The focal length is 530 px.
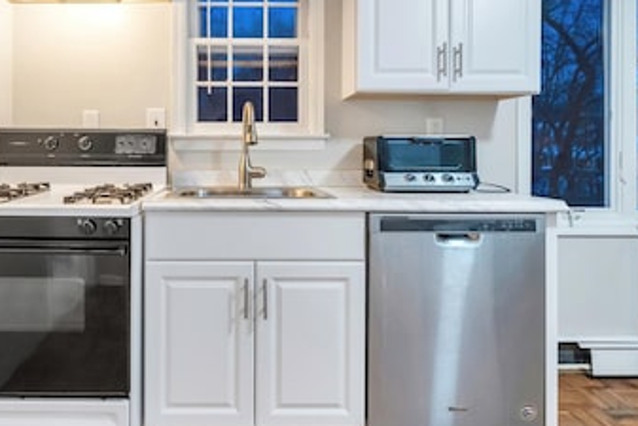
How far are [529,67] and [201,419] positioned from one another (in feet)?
6.20

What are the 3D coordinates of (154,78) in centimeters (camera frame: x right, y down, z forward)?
(-79, -64, 239)

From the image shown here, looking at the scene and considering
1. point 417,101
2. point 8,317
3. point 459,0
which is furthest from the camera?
point 417,101

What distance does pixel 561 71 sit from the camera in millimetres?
2802

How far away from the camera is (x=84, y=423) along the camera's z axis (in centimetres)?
179

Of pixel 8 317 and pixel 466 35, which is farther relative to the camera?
pixel 466 35

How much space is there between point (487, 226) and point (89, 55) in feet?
6.14

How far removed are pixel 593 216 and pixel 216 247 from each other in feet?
6.57

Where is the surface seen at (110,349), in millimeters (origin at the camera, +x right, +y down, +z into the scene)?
(-701, 448, 1762)

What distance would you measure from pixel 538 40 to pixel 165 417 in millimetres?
2079

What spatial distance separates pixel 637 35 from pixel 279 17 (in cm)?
181

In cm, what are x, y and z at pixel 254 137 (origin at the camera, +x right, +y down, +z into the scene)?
(-29, -34, 231)

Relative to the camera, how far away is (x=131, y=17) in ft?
7.66

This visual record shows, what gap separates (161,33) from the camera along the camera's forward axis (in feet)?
7.76

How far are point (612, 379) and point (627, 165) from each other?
1.04 m

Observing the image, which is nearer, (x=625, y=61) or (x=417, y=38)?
(x=417, y=38)

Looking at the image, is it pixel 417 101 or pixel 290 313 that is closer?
pixel 290 313

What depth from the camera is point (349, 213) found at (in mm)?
1904

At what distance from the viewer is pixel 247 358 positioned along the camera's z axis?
6.30 ft

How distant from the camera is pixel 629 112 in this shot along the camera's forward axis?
9.34 ft

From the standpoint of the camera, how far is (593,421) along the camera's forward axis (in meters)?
2.43

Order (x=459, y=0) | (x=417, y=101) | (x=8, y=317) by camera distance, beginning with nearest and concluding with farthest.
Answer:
1. (x=8, y=317)
2. (x=459, y=0)
3. (x=417, y=101)

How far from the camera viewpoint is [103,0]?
7.34ft
